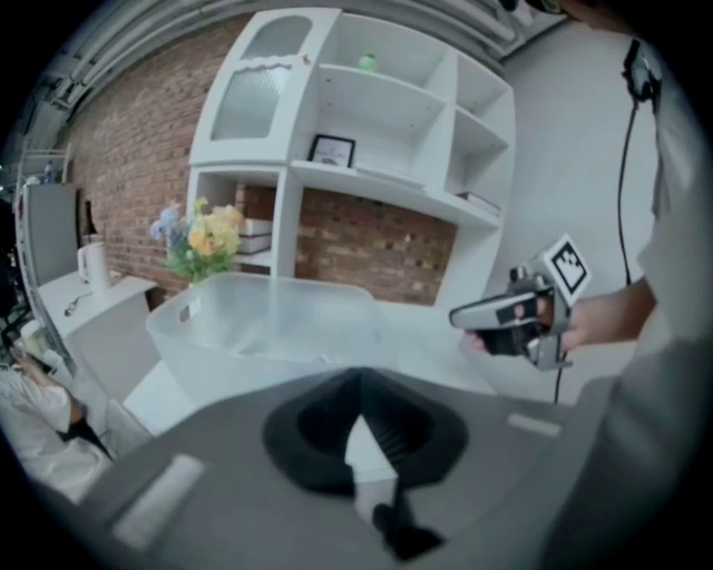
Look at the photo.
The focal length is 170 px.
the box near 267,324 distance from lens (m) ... 0.40
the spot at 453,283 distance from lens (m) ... 0.71
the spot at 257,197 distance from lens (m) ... 0.61
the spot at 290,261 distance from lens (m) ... 0.57
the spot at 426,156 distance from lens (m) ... 0.44
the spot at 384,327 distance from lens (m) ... 0.27
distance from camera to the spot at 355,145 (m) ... 0.53
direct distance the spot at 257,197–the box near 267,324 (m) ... 0.56
